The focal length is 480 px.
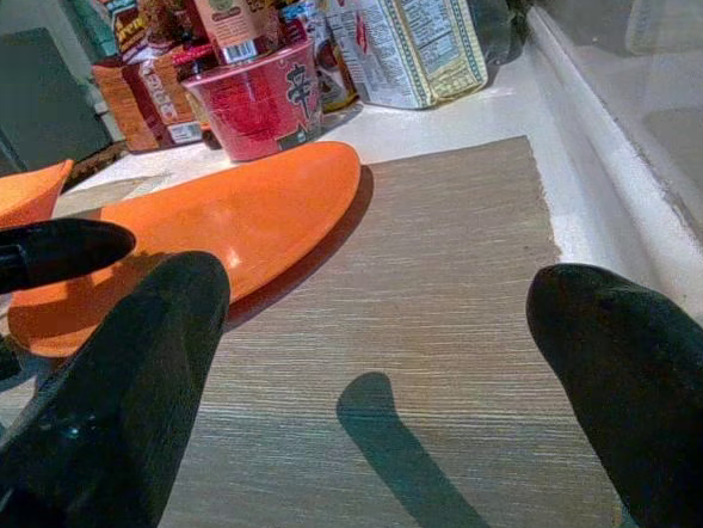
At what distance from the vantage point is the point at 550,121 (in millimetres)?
303

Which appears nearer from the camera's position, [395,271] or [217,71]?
[395,271]

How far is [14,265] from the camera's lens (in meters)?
0.226

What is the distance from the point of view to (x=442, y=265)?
0.682 feet

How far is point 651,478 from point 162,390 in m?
0.071

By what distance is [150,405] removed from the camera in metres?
0.066

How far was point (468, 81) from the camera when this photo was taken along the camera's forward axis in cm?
43.3

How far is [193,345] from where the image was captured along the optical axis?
0.084 meters

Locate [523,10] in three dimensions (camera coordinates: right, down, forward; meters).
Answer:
(0.188, -0.277, 0.523)

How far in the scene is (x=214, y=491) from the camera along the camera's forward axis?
20.0cm

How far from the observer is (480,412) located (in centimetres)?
14.0

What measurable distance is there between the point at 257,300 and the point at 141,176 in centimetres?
40.9

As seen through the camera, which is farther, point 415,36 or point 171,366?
point 415,36

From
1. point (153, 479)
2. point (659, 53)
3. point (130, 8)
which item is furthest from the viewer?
point (130, 8)

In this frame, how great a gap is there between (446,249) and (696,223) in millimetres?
107

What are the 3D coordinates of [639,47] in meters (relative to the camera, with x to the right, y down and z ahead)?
(0.089, -0.067, 0.148)

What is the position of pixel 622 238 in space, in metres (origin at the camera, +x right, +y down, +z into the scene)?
(0.088, -0.008, 0.157)

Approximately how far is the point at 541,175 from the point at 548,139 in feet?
0.144

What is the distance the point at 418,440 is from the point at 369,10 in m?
0.370

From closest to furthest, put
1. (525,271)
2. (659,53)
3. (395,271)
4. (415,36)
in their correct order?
(659,53) → (525,271) → (395,271) → (415,36)

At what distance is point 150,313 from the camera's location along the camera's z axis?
0.074 meters

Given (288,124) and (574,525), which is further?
(288,124)

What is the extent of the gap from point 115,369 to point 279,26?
497 millimetres
